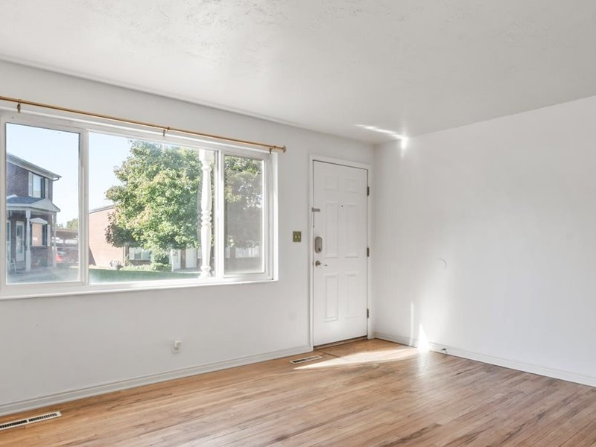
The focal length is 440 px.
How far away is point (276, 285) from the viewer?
15.0ft

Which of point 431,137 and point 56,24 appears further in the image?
point 431,137

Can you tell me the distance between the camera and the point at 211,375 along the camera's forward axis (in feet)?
12.7

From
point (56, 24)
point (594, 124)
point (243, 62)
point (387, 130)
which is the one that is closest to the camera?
point (56, 24)

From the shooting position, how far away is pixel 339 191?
17.3 feet

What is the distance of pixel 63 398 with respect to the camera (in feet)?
10.1

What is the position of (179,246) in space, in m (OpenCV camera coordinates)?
(-1.08, 0.21, 3.93)

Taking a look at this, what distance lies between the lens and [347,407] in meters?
3.22

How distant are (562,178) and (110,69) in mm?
3890

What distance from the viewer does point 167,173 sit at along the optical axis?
3858mm

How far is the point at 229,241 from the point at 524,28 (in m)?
2.82

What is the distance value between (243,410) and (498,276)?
9.41 ft

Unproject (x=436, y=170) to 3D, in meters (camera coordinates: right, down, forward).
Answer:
(1.52, -0.58, 5.10)

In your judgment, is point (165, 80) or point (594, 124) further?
point (594, 124)

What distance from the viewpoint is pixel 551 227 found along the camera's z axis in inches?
166

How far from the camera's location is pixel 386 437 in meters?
2.75

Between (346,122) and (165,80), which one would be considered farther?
(346,122)

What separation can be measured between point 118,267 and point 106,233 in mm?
299

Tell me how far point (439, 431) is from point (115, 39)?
10.4 ft

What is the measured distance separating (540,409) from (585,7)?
8.58 feet

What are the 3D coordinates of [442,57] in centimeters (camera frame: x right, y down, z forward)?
(96, -111, 312)

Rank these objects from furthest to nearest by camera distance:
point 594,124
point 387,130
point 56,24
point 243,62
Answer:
1. point 387,130
2. point 594,124
3. point 243,62
4. point 56,24

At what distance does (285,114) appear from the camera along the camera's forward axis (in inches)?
171
